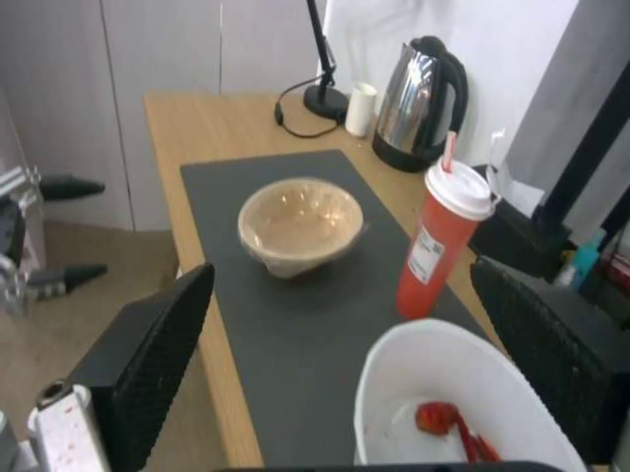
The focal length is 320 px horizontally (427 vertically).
Give me the range from the camera to the white bowl at pixel (459, 394). -> 40.6 cm
Depth of the surface at (100, 145) from the viewer? -> 135.9 cm
Depth order question: does the surface at (443, 148) come after the surface at (6, 111) going away from the camera? True or false? -> False
Next: depth of the surface at (12, 112) minus depth of the surface at (260, 311). -> 75.0 cm
